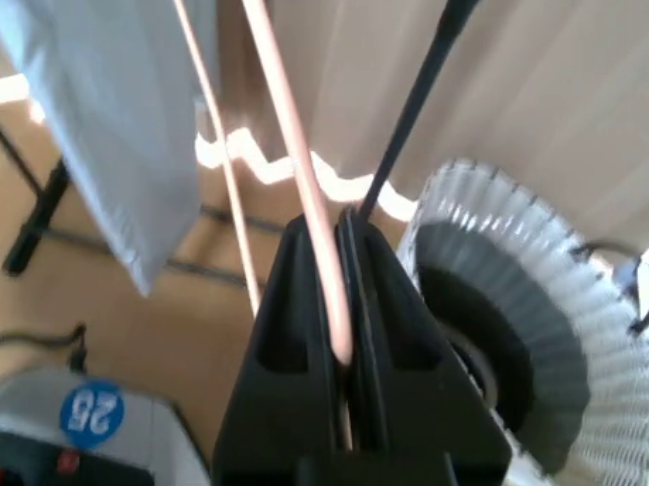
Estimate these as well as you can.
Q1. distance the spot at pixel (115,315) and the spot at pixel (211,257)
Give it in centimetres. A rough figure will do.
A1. 26 centimetres

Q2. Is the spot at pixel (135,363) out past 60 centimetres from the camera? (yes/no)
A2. Yes

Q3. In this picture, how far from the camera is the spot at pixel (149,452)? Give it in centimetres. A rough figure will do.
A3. 71 centimetres

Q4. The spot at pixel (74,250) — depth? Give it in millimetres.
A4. 1069 millimetres

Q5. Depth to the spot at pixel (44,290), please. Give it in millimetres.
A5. 1033 millimetres

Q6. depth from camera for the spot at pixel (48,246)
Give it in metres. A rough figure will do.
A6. 1.06 metres

